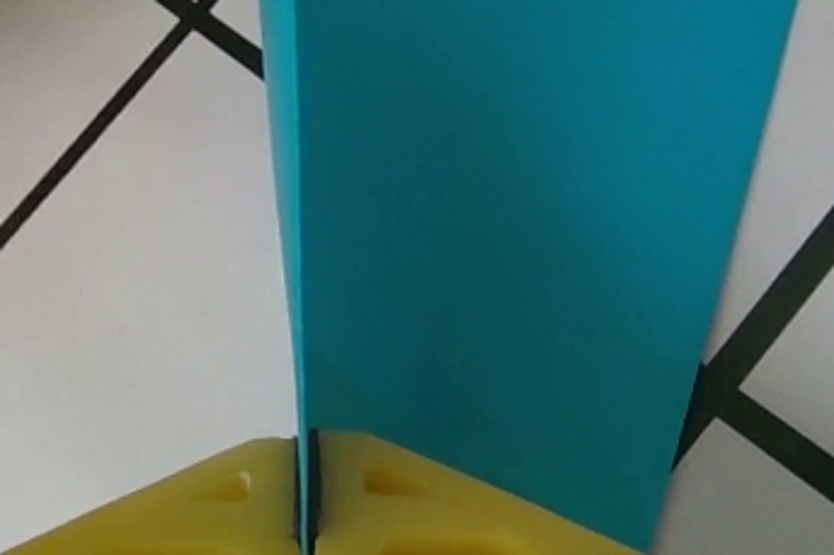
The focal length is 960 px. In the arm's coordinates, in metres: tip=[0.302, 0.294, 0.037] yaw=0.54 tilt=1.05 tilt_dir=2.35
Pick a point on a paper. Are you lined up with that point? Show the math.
Paper: at (534, 129)
Going straight down, the gripper lands at: (401, 532)
Offset right in the image ≈ 0.023 m
Offset up in the image ≈ 0.049 m
Image right, in the arm's axes = (cos(yaw), sin(yaw)) = (cos(0.54), sin(0.54)) = (0.858, 0.514)
Image up, in the arm's axes = (-sin(yaw), cos(yaw)) = (-0.514, 0.858)
Move = offset right · image right + offset up · image up = 0.023 · (0.858, 0.514) + 0.049 · (-0.514, 0.858) = (-0.005, 0.054) m
Target = tip + move = (0.302, 0.294) + (-0.005, 0.054) = (0.297, 0.348) m
Length of the move = √((-0.005)² + 0.054²) = 0.054 m
Lined up (within 0.02 m)? 0.054 ≥ 0.02, so no
